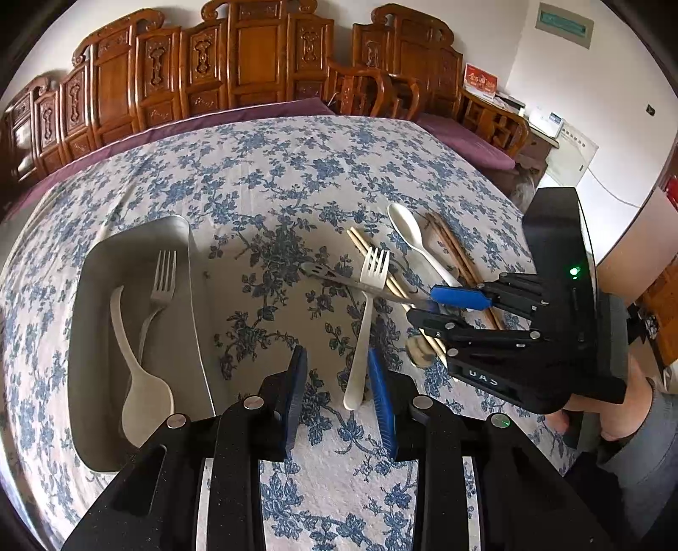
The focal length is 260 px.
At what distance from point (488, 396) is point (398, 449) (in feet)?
0.620

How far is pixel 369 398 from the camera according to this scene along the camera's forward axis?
18.7 centimetres

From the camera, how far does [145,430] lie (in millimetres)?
125

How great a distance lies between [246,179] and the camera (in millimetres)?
339

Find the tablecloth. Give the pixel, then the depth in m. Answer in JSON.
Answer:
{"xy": [271, 178], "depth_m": 0.345}

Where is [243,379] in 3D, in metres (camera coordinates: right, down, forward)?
(-0.073, 0.070, 0.183)

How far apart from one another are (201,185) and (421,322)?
0.342 metres

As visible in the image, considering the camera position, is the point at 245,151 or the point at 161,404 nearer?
the point at 161,404

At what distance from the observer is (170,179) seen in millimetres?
329

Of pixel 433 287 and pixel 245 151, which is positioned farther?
pixel 245 151

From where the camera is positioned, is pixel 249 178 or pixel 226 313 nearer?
pixel 226 313

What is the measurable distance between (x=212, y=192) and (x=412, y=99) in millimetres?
721

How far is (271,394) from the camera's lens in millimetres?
84

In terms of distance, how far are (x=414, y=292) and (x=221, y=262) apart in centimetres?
19.7

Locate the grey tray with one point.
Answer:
(199, 305)

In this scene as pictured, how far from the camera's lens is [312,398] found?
182mm

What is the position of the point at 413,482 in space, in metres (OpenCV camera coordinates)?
(0.055, 0.144, 0.149)

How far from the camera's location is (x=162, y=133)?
2.326 ft

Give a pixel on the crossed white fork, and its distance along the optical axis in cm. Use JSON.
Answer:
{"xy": [363, 339], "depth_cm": 21.3}

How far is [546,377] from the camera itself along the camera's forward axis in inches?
4.01
